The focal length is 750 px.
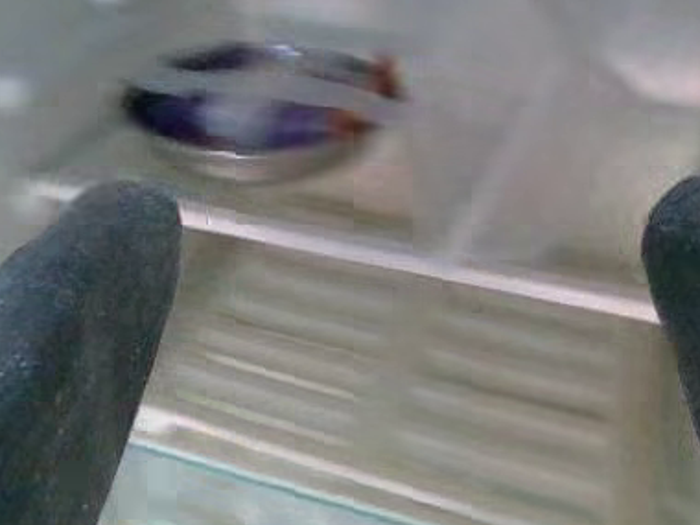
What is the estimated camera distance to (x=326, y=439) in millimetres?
418

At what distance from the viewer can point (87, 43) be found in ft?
1.224

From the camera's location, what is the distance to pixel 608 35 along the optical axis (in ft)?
1.414

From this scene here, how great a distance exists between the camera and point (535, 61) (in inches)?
17.69

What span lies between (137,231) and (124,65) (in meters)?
0.340

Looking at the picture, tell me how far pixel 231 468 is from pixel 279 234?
0.154 metres

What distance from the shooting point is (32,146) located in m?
0.352

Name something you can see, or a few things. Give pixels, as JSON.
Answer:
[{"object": "dark round dish", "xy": [253, 104]}]

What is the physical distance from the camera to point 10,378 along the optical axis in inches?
2.44

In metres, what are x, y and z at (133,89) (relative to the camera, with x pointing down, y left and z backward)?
(-0.087, 0.108, -0.365)

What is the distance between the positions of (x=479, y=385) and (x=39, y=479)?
391 mm

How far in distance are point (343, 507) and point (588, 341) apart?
18.3 centimetres

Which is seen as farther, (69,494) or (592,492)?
(592,492)

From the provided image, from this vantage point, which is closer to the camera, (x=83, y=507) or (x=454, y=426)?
(x=83, y=507)

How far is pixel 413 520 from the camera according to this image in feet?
1.252

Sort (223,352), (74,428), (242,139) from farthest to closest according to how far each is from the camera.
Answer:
(223,352)
(242,139)
(74,428)

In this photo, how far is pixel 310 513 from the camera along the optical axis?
39.3 cm

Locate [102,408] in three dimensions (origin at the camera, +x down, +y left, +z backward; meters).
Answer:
(0.015, 0.026, -0.079)
